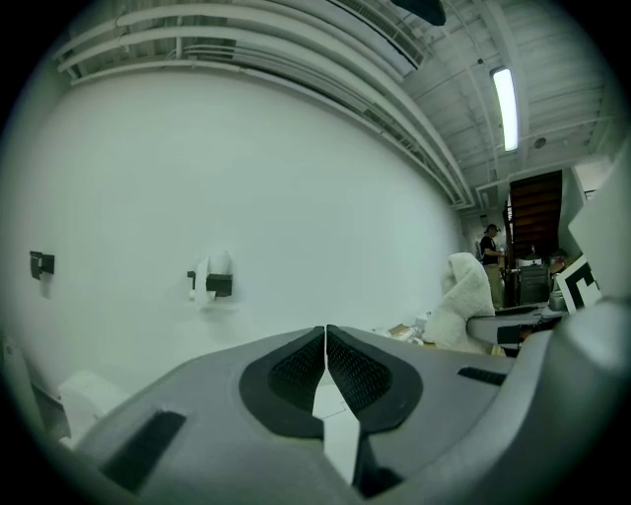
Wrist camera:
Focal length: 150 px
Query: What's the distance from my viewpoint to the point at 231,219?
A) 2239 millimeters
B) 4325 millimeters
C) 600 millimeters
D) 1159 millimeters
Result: C) 600 millimeters
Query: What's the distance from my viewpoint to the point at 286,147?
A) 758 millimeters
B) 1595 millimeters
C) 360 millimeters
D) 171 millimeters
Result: A) 758 millimeters
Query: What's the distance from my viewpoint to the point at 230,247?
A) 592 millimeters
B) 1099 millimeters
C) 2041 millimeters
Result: A) 592 millimeters
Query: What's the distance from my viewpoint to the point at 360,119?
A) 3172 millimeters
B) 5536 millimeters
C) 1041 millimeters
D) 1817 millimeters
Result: C) 1041 millimeters
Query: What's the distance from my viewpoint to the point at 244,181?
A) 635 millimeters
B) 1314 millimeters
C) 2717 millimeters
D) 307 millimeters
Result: A) 635 millimeters
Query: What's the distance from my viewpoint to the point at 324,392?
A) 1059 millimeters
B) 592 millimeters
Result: B) 592 millimeters
